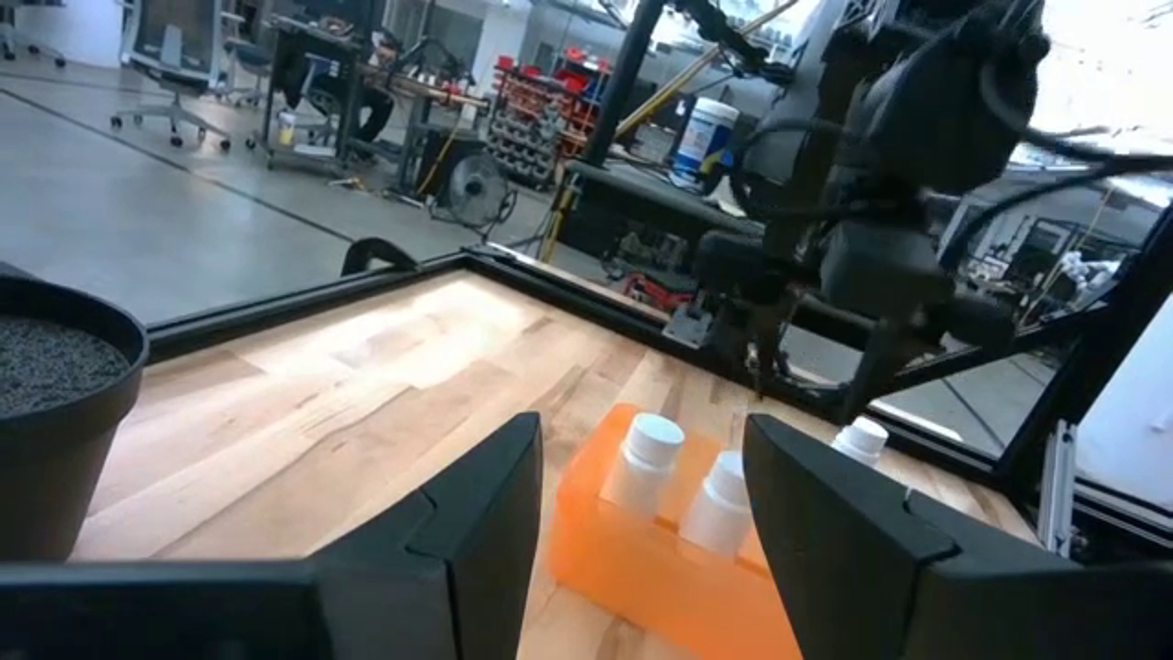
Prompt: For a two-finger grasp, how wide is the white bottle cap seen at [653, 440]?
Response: 35 mm

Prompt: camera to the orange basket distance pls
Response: 306 mm

